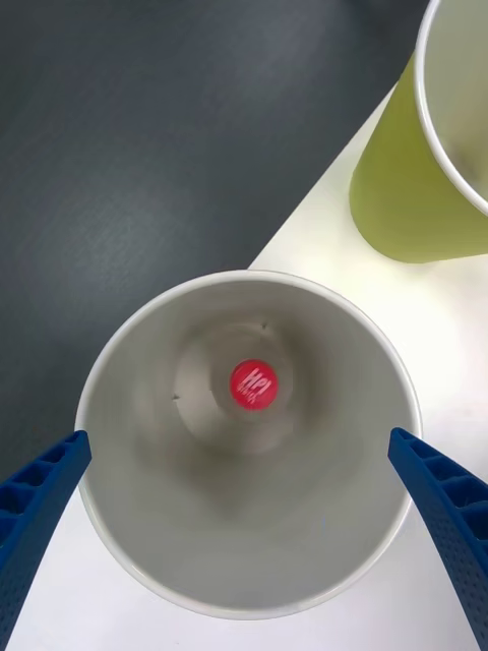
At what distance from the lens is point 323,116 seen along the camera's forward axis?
4.072 feet

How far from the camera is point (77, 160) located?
4.108 feet

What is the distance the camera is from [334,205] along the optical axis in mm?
470

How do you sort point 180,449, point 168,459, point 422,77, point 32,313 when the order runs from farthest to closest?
point 32,313 > point 180,449 > point 168,459 > point 422,77

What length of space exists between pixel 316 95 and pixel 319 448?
1216 mm

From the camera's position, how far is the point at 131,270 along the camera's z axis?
1232 mm

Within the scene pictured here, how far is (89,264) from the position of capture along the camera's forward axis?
4.038 ft

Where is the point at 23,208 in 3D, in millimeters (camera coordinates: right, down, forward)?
(-683, -373, 1238)

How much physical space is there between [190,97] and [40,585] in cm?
130.6

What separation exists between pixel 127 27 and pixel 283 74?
1.726ft

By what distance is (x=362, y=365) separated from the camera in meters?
0.285

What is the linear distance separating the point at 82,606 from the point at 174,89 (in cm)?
134.8

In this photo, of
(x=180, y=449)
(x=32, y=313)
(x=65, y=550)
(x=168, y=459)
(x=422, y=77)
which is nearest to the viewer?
(x=422, y=77)

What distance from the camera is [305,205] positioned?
1.536ft

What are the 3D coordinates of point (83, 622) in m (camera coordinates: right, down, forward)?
(-0.183, 0.340, 0.456)

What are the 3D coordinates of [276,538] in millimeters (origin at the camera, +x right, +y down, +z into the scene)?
(26, 161, 303)

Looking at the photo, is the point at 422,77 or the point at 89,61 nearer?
the point at 422,77

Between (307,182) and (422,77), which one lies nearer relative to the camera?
(422,77)

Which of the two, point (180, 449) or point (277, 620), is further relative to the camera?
point (277, 620)

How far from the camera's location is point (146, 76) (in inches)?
49.78

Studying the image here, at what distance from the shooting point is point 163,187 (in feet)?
4.085

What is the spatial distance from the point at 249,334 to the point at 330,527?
23.3 centimetres

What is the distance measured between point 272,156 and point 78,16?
78.3 cm
